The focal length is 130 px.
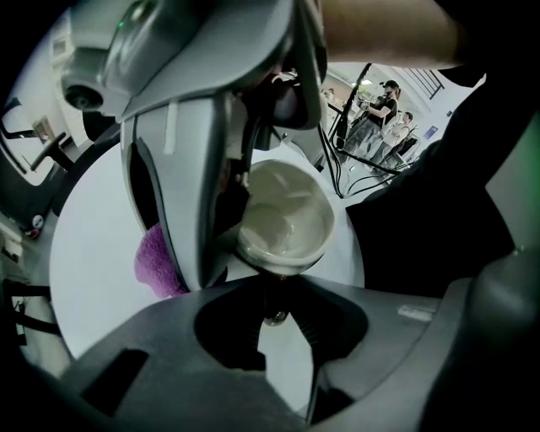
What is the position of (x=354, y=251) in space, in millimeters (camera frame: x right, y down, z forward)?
(157, 73, 217)

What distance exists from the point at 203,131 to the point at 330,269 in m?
0.21

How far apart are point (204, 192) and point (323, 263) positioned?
0.616 ft

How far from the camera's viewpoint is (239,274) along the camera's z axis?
0.13 m

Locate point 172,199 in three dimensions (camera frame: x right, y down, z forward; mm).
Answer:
(-45, -6, 48)

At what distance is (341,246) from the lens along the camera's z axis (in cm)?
20.9

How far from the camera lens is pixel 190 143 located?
0.122 ft

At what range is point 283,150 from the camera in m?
0.26

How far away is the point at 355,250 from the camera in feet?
0.72

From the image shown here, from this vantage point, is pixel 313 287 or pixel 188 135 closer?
pixel 188 135

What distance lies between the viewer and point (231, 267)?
12.6cm

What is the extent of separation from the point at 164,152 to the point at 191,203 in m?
0.02

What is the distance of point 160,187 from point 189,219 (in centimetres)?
2.0

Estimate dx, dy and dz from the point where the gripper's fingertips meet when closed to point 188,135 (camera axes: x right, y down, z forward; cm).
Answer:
(-3.8, -8.1, -7.4)

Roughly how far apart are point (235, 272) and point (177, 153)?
0.12 metres

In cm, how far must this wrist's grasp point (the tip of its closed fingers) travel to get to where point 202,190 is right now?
9.7

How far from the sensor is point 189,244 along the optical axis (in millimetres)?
59

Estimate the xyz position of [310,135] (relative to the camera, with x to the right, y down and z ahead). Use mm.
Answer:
(177, -374, 536)

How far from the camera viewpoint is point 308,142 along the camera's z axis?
56.2 centimetres

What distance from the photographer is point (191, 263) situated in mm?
65

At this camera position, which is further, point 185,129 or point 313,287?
point 313,287
